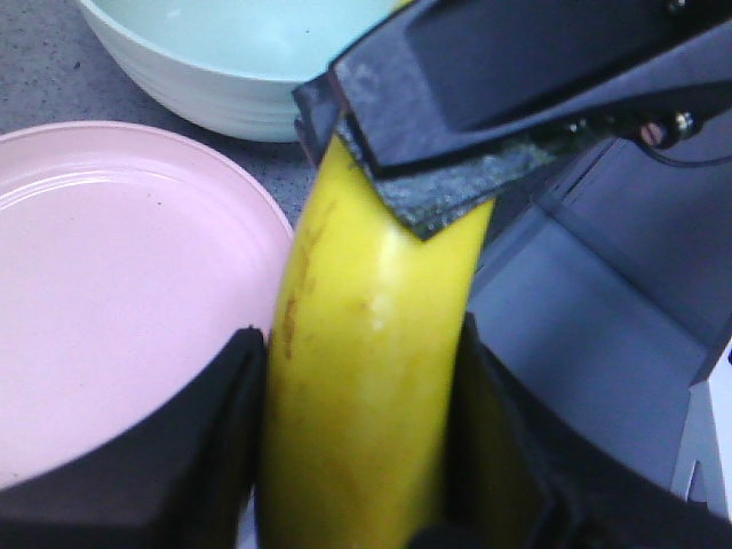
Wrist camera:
Q: Depth of the spot at pixel 105,515 from the viewer in cm?
A: Depth: 6.0 centimetres.
Q: What is the depth value of the spot at pixel 62,265 in cm?
A: It's roughly 27.5 centimetres from the lens.
Q: From this vantage point, how far off is the spot at pixel 231,498 in cm?
A: Approximately 9.5 centimetres.
Q: Which of the spot at pixel 344,263 and the spot at pixel 117,421 is the camera farther from?
A: The more distant is the spot at pixel 117,421.
Q: is the camera less than 20 centimetres away from the spot at pixel 268,46
Yes or no?
A: no
